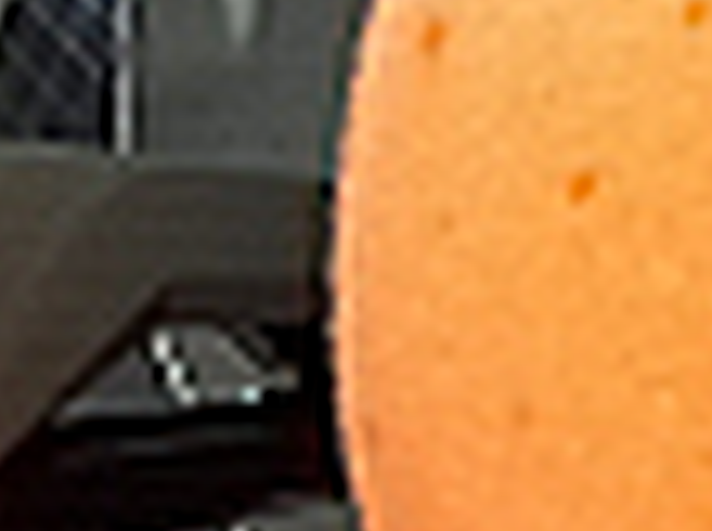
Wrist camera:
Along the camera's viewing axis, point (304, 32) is 60.8cm out.
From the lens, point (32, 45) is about 122.5cm away.
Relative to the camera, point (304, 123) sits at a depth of 60.0cm.
